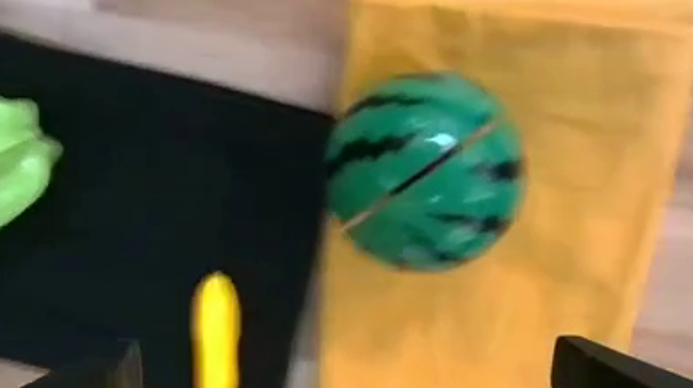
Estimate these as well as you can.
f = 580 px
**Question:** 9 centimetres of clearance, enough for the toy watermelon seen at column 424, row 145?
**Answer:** Yes

